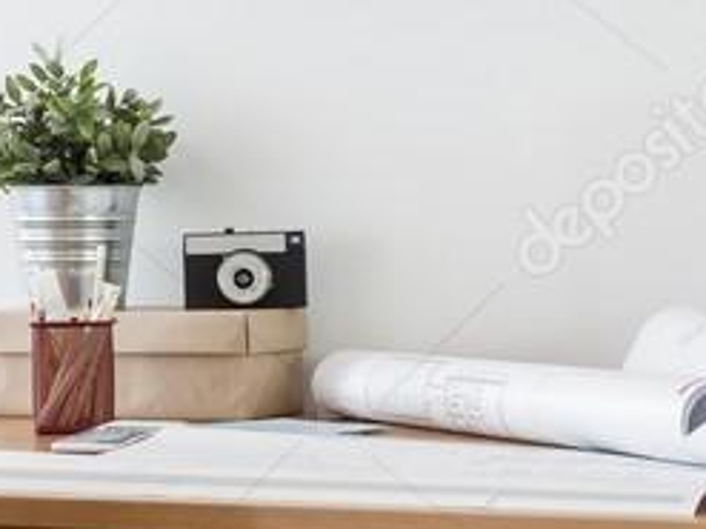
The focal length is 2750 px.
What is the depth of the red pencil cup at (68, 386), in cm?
227.9
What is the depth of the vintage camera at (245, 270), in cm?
239.1
